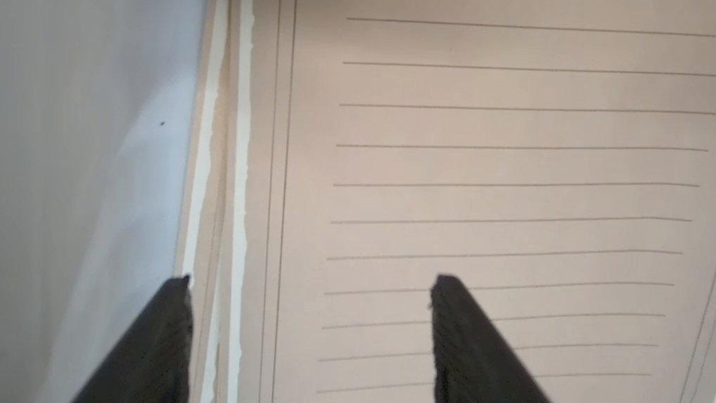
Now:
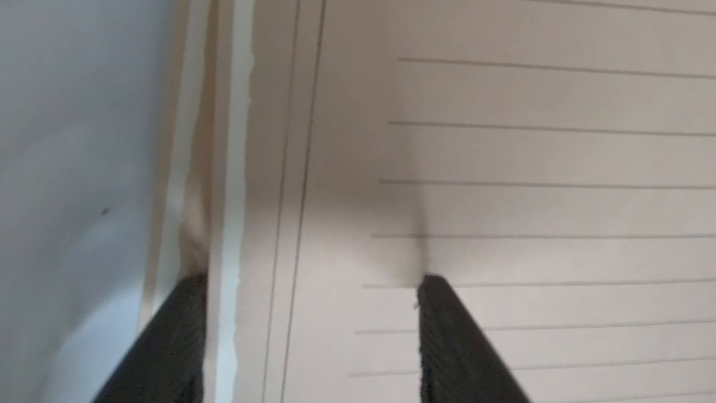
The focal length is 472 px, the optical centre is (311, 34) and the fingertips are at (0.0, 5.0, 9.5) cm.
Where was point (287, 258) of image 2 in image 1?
[279, 157]
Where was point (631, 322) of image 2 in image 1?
[533, 218]
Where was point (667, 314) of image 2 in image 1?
[560, 212]
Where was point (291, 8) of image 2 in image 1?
out of view
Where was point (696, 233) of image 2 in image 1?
[571, 146]
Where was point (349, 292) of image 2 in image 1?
[323, 188]
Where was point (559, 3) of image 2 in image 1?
out of view
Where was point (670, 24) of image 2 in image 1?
out of view
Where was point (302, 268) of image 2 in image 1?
[290, 166]
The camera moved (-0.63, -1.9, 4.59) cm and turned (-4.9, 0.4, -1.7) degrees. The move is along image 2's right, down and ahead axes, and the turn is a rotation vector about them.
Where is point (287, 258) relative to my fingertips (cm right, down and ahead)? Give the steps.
Same point in image 1: (279, 157)
Lens distortion: small
Without the rotation = (279, 157) rotated by (4.9, -0.4, 1.7) degrees = (273, 114)
Shift in y = 114 − 258 = -144 px
Pixels from centre = 114 − 34 = 80 px
Depth = (focal length × move down − pixels from centre × move ahead) / shift = (472 × (-1.9) − 80 × 4.59) / (-144) = (-896.8 − 367.2) / (-144) = -1264 / (-144) = 8.8 cm
Right of the camera ≈ -0.5 cm
Down from the camera ≈ 3.9 cm
From the fingertips = (right, down, depth) − fingertips = (-0.5, 3.9, 8.8) − (0.0, 5.0, 9.5) = (-0.5, -1.1, -0.7) cm
Between the fingers? maybe
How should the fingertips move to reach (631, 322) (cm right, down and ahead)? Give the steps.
Same point in image 1: (533, 218)
Lens distortion: small
Without the rotation = (533, 218) rotated by (4.9, -0.4, 1.7) degrees = (518, 179)
Shift in y = 179 − 322 = -143 px
Pixels from centre = 179 − 34 = 145 px
Depth = (focal length × move down − pixels from centre × move ahead) / shift = (472 × (-1.9) − 145 × 4.59) / (-143) = (-896.8 − 665.55) / (-143) = -1562.35 / (-143) = 10.9 cm
Right of the camera ≈ 7.4 cm
Down from the camera ≈ 6.2 cm
From the fingertips = (right, down, depth) − fingertips = (7.4, 6.2, 10.9) − (0.0, 5.0, 9.5) = (7.4, 1.2, 1.4) cm
Between the fingers? no
